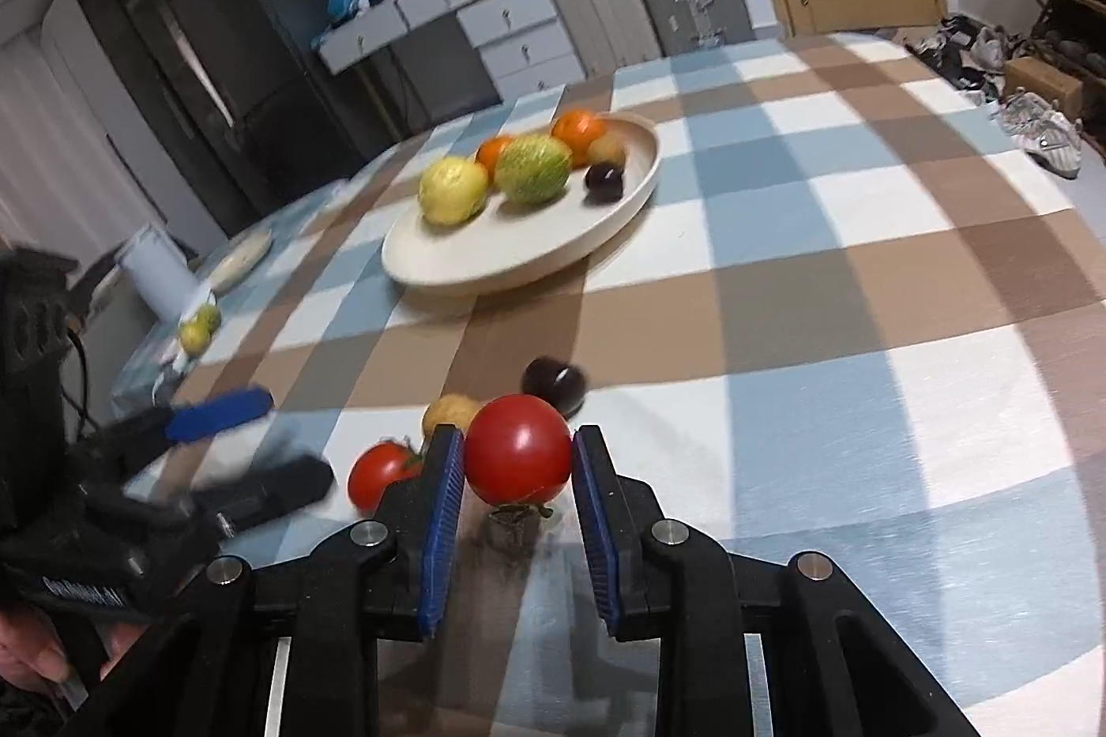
> How wide is the green-yellow fruit at column 451, row 185 from the gripper's point of view?
[A] 7.4 cm [B] 11.1 cm [C] 4.9 cm [D] 3.3 cm
[C]
> Is the white container at column 157, row 267 nearer the camera than the red fruit at column 517, row 438, or is it the reverse?
[A] the white container [B] the red fruit
[B]
> What depth would a depth sensor at the camera report for the green-yellow fruit at column 451, row 185?
[A] 32.3 cm [B] 17.7 cm
[A]
> distance from camera to the yellow fruit at column 455, row 410?
[A] 11.0 cm [B] 18.6 cm
[B]
> Give me the direct distance from the green-yellow fruit at column 451, row 185 to the white container at column 157, row 267.
[A] 100.8 cm [B] 195.0 cm [C] 377.5 cm
[A]
